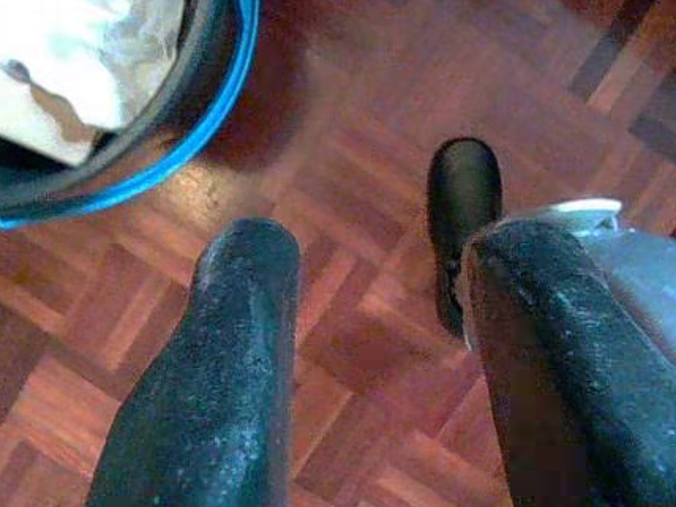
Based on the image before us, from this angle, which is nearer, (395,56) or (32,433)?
(395,56)

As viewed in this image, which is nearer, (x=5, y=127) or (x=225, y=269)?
(x=225, y=269)

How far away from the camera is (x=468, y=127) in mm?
623

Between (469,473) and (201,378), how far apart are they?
0.69 metres

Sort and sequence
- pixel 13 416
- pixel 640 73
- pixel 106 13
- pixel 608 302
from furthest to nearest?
pixel 13 416 > pixel 640 73 > pixel 106 13 > pixel 608 302

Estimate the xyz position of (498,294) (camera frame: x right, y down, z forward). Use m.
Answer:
(0.022, 0.006, 0.089)

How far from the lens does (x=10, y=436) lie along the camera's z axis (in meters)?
0.70

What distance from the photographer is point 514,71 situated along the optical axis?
610 mm

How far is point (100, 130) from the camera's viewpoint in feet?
1.41

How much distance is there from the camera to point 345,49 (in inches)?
24.00

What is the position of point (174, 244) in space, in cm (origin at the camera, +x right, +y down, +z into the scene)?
(-16.9, -1.0, 65.5)

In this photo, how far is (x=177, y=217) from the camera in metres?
0.65

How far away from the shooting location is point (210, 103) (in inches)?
17.74

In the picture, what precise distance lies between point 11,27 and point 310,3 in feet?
0.93

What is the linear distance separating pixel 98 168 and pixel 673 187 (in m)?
0.55

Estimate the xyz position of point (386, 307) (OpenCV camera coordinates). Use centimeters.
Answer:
(4.9, 5.5, 66.2)

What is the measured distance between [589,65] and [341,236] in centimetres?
29.6

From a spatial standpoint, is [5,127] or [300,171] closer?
[5,127]

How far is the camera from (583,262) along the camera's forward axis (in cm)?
8.2

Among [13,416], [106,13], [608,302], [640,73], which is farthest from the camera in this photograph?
[13,416]

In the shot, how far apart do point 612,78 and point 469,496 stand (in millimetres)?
463

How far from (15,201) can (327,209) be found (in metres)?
0.33

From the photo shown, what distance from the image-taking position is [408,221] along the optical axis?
0.64 meters
